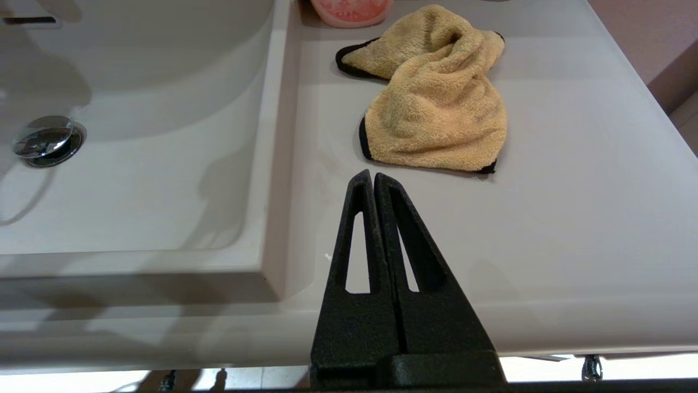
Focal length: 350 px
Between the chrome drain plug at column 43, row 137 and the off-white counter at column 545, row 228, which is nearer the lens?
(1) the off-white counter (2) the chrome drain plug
1
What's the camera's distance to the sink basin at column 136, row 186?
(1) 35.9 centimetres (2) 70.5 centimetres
1
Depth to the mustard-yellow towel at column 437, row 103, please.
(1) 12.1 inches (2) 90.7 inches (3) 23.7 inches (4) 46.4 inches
1
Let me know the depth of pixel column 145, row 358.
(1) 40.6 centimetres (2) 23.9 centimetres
2
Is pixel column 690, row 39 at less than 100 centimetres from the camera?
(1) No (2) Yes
2
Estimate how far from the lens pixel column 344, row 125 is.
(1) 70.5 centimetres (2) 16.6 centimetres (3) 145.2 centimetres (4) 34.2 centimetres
4
